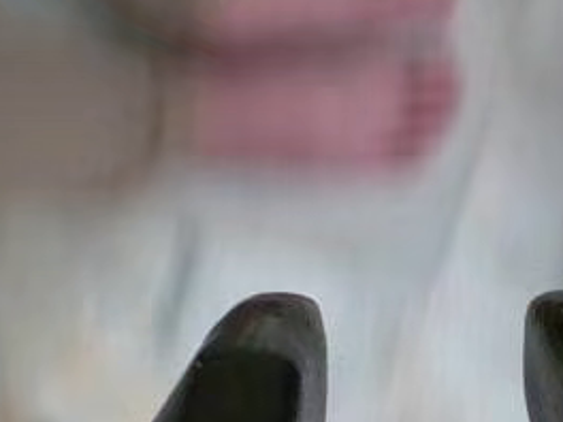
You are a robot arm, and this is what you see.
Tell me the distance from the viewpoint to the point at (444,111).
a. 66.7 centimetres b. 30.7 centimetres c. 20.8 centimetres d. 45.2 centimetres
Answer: a
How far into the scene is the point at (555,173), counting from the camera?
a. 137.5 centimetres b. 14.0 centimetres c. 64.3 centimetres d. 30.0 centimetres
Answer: c
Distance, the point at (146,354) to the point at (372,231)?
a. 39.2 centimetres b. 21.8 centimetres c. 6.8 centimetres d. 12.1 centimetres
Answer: b
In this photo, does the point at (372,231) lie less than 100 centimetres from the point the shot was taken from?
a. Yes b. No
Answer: a
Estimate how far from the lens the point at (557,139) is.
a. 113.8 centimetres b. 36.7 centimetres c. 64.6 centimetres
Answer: c
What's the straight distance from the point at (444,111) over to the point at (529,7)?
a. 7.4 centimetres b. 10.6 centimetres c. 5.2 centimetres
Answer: b
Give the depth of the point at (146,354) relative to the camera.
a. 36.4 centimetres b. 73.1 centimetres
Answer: b
